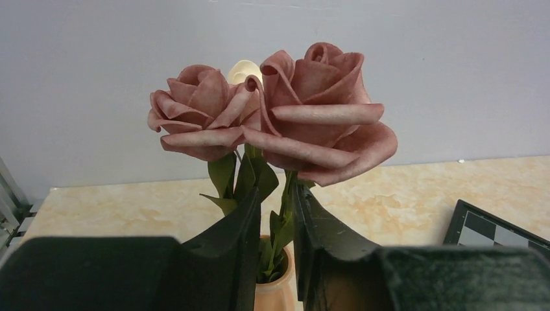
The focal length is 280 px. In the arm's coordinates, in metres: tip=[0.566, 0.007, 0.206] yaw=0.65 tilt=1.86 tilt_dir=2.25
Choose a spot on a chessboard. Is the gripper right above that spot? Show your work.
Chessboard: pixel (478, 229)
Spot straight below the gripper: (279, 191)
Offset right in the image ≈ 0.272 m
Offset up in the image ≈ 0.135 m (measured in the arm's xy plane; from this camera angle, the point appears below the landing spot)
Image right, in the arm's axes = (cos(yaw), sin(yaw)) = (cos(0.65), sin(0.65)) = (0.796, 0.605)
Image up, in the arm's axes = (-sin(yaw), cos(yaw)) = (-0.605, 0.796)
Move = offset right × image right + offset up × image up = 0.272 × (0.796, 0.605) + 0.135 × (-0.605, 0.796) = (0.135, 0.272) m
Target = tip + move = (0.566, 0.007) + (0.135, 0.272) = (0.701, 0.279) m
Length of the move = √(0.135² + 0.272²) = 0.304 m
Lined up (within 0.02 m)? 0.304 ≥ 0.02, so no
